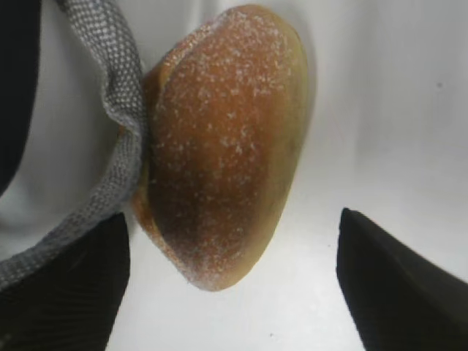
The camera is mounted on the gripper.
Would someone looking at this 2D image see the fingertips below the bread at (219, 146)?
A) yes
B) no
A)
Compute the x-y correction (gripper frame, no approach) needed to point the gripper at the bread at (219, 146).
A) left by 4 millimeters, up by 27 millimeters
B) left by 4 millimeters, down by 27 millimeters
A)
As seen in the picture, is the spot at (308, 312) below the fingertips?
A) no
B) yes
B)
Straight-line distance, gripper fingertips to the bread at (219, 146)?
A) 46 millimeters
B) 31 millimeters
B)
